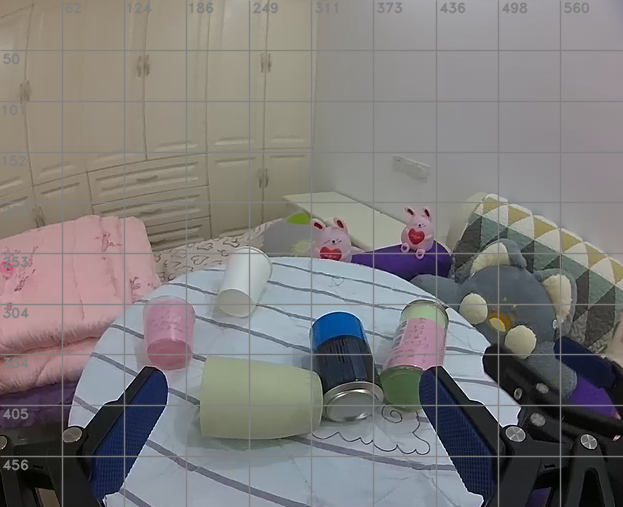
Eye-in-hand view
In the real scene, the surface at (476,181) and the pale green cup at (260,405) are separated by one hundred twenty-five centimetres, point to point.
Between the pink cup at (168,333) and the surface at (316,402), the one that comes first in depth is the surface at (316,402).
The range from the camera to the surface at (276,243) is one hundred thirty-six centimetres.
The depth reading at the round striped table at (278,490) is twenty centimetres.
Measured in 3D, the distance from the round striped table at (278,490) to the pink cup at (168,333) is twenty centimetres.
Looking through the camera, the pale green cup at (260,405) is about twenty-two centimetres away.
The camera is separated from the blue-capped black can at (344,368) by twenty-seven centimetres.
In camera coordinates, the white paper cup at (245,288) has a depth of thirty-nine centimetres.
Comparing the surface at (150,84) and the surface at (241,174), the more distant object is the surface at (241,174).
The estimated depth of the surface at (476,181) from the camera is one hundred thirteen centimetres.
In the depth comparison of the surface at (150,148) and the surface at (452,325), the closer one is the surface at (452,325).
